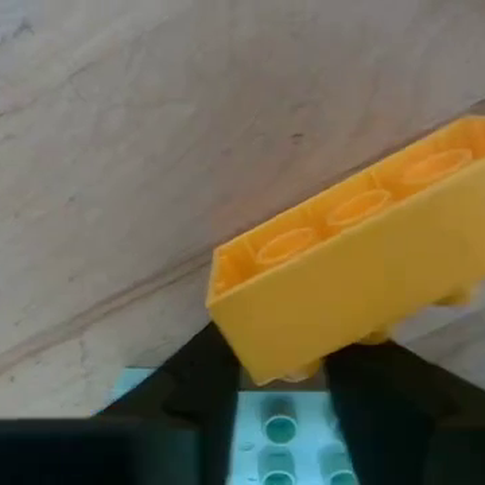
The yellow brick at (x=403, y=231) stays put while the pale teal brick at (x=276, y=438) is moved to it. Is that move closer to the camera or farther from the camera?
closer

For the yellow brick at (x=403, y=231) to end up horizontally centred in the image, which way sideways does it need to move?
left

As seen in the frame, should the pale teal brick at (x=276, y=438) be carried up or down to reach the yellow brick at (x=403, y=231)?
up

which way does the pale teal brick at (x=276, y=438) need to move to get to the yellow brick at (x=403, y=231)? left or right?
right

